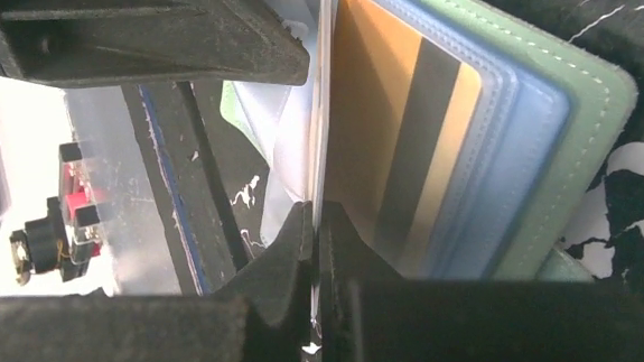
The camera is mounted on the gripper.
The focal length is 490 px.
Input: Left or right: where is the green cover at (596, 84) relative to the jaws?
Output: right
